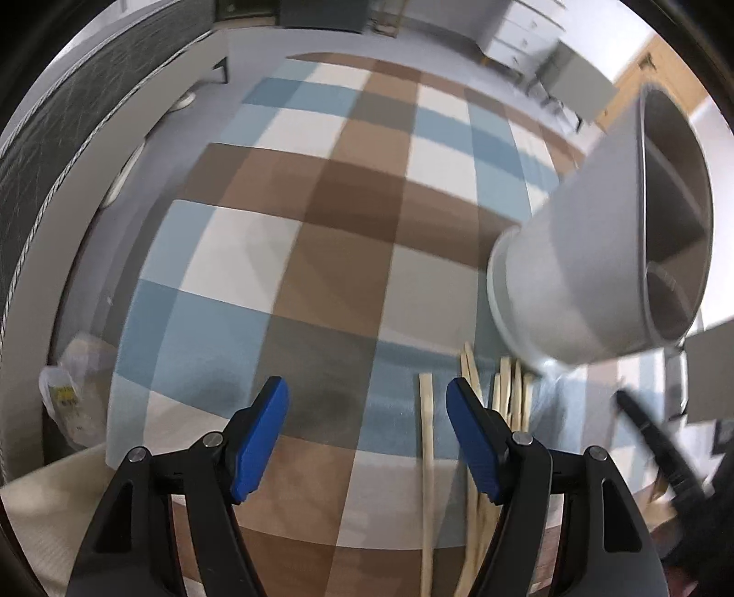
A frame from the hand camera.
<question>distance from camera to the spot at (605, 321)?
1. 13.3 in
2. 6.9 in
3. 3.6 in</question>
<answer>3. 3.6 in</answer>
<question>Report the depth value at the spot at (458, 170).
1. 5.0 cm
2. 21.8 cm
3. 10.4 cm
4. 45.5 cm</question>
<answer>2. 21.8 cm</answer>
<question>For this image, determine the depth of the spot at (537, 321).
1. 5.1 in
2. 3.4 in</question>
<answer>1. 5.1 in</answer>
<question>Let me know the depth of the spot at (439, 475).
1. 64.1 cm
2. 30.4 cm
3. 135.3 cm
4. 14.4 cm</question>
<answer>4. 14.4 cm</answer>
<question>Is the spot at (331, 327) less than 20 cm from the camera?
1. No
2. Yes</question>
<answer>2. Yes</answer>
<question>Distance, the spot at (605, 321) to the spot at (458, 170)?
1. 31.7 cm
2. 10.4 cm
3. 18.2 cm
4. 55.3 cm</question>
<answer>3. 18.2 cm</answer>
